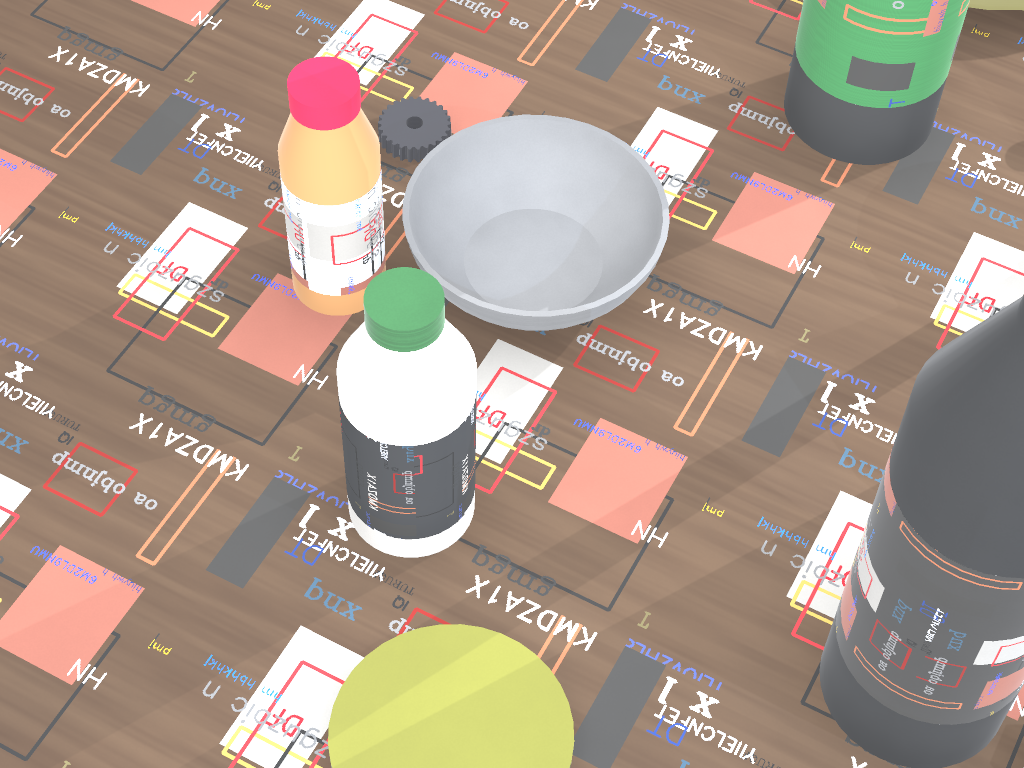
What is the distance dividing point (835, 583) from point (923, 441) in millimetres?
196

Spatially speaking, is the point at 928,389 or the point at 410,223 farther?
the point at 410,223

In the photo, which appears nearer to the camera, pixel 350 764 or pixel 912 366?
pixel 350 764

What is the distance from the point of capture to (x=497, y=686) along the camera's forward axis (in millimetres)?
740

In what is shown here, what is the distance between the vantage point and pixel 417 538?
0.766 metres

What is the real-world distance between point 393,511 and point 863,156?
0.320m

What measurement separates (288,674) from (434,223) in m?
0.233

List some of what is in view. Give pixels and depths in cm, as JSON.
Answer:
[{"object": "bowl", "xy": [535, 220], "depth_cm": 88.5}]

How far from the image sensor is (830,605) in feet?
2.527

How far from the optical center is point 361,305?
85.3 cm

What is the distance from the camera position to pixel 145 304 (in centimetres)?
85.5

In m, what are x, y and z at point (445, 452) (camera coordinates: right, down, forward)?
(-0.026, 0.027, 0.723)

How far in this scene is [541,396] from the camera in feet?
2.722

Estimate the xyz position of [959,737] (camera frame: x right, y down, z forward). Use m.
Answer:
(0.171, 0.135, 0.707)

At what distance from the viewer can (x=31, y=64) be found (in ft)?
3.099

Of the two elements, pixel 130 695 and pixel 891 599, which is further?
pixel 130 695

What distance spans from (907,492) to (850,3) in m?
0.313

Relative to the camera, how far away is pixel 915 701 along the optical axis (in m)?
0.686
